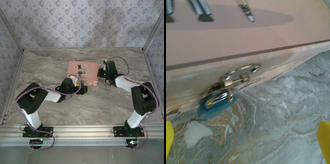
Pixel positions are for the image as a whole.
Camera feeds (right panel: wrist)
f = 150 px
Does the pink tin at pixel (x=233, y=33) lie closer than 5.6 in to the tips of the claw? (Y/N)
Y
